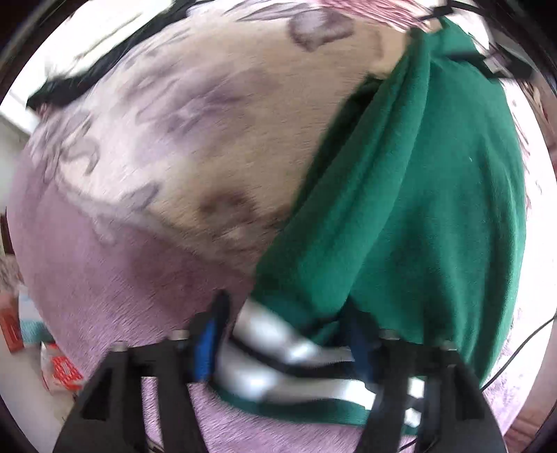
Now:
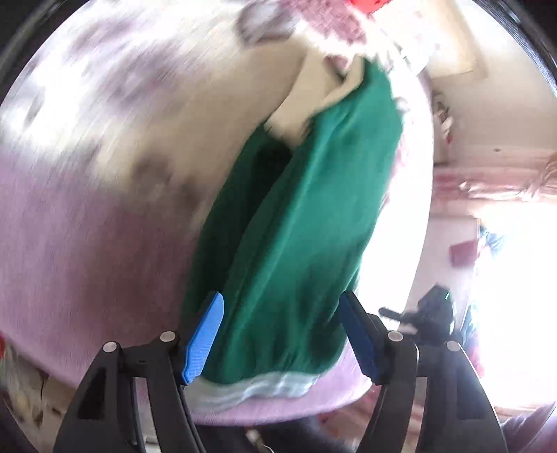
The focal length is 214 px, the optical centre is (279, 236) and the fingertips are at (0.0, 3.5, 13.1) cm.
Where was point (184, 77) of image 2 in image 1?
[247, 97]
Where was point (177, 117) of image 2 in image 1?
[247, 140]
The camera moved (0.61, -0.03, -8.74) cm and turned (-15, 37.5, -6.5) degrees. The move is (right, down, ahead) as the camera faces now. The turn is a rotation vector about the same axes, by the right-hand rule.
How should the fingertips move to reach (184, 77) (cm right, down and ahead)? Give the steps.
Match in image 1: (247, 97)
Lens distortion: too large to triangulate
Estimated depth ≈ 17.2 cm
Right of the camera ≈ -10.7 cm
Down from the camera ≈ -17.8 cm
Offset = (right, down, depth) - fingertips = (-10.7, -17.8, 17.2) - (0.0, 3.5, 13.1) = (-10.7, -21.3, 4.1) cm
Between the fingers? no
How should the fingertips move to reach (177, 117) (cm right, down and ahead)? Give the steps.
Match in image 1: (247, 140)
Lens distortion: too large to triangulate
Estimated depth ≈ 17.8 cm
Right of the camera ≈ -10.7 cm
Down from the camera ≈ -12.3 cm
Offset = (right, down, depth) - fingertips = (-10.7, -12.3, 17.8) - (0.0, 3.5, 13.1) = (-10.7, -15.8, 4.7) cm
Between the fingers? no
